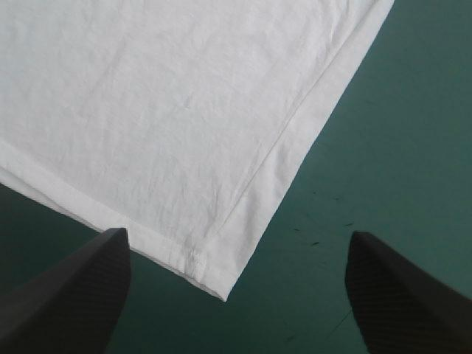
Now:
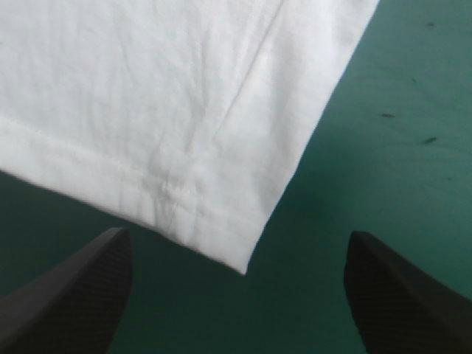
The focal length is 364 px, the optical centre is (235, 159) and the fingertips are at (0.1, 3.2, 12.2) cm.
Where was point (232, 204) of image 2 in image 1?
[223, 265]
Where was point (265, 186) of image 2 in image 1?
[239, 258]
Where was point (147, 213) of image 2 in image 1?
[181, 266]
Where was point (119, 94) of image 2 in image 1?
[176, 208]
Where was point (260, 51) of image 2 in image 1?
[242, 196]
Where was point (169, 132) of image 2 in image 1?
[197, 227]
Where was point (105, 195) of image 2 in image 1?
[162, 256]
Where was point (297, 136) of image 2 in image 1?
[256, 234]
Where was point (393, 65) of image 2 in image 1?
[298, 207]
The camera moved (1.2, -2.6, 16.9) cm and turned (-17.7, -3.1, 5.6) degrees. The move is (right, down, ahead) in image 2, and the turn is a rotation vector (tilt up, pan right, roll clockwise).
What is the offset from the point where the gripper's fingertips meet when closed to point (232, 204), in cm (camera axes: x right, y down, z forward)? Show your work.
In image 1: (223, 265)
Lens distortion: small
Corrected for the turn = (223, 265) rotated by (17.7, 3.1, -5.6) degrees = (248, 150)
Shift in y = 150 − 204 = -54 px
Pixels from centre = 150 − 159 = -9 px
Depth = (focal length × move down − pixels from centre × move ahead) / shift = (364 × (-2.6) − (-9) × 16.9) / (-54) = (-946.4 − (-152.1)) / (-54) = -794.3 / (-54) = 14.7 cm
Right of the camera = (x − centre x) × depth / focal length = (232 − 235) × 14.7 / 364 = -0.1 cm
Down from the camera = (y − centre y) × depth / focal length = (204 − 159) × 14.7 / 364 = 1.8 cm
Offset = (right, down, depth) − fingertips = (-0.1, 1.8, 14.7) − (0.1, 3.2, 12.2) = (-0.2, -1.4, 2.5) cm
Between the fingers? no
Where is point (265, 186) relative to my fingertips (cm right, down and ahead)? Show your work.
In image 1: (239, 258)
Lens distortion: small
Corrected for the turn = (239, 258) rotated by (17.7, 3.1, -5.6) degrees = (262, 142)
Shift in y = 142 − 186 = -44 px
Pixels from centre = 142 − 159 = -17 px
Depth = (focal length × move down − pixels from centre × move ahead) / shift = (364 × (-2.6) − (-17) × 16.9) / (-44) = (-946.4 − (-287.3)) / (-44) = -659.1 / (-44) = 15.0 cm
Right of the camera = (x − centre x) × depth / focal length = (265 − 235) × 15.0 / 364 = 1.2 cm
Down from the camera = (y − centre y) × depth / focal length = (186 − 159) × 15.0 / 364 = 1.1 cm
Offset = (right, down, depth) − fingertips = (1.2, 1.1, 15.0) − (0.1, 3.2, 12.2) = (1.1, -2.1, 2.8) cm
Between the fingers? no
